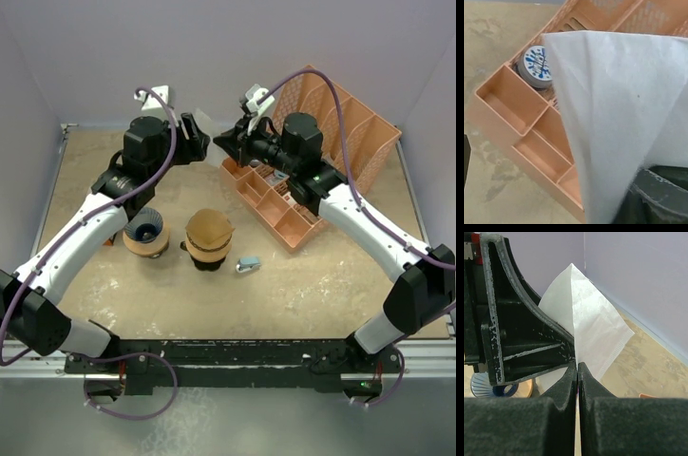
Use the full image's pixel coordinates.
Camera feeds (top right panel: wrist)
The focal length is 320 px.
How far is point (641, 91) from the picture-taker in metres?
0.102

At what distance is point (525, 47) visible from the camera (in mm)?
455

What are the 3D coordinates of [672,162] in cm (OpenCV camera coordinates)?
(3.6, 1.9, 12.7)

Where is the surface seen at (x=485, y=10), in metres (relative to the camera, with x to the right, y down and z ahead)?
(-0.160, -0.179, 0.544)

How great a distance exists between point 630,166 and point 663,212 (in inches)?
1.44

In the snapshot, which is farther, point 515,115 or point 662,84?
point 515,115

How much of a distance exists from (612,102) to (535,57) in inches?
14.94

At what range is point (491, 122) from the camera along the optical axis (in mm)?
419

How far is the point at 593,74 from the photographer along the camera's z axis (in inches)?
3.85

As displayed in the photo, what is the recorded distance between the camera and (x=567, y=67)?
3.86 inches

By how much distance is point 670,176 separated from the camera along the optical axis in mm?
126

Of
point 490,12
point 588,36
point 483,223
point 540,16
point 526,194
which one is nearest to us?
point 588,36

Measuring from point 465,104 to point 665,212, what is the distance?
17.48 inches

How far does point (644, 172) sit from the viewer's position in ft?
0.334

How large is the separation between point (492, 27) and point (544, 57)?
13.4 centimetres

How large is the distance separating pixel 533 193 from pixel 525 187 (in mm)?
15

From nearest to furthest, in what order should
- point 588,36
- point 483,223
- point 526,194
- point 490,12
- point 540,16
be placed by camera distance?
point 588,36 < point 483,223 < point 526,194 < point 490,12 < point 540,16

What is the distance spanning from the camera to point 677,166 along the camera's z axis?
0.423 ft

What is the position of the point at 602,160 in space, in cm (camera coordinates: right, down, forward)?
(0.8, 1.5, 10.1)

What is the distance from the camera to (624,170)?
100mm

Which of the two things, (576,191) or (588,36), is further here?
(576,191)

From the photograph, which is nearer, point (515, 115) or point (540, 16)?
point (515, 115)

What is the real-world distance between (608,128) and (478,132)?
39.4 centimetres
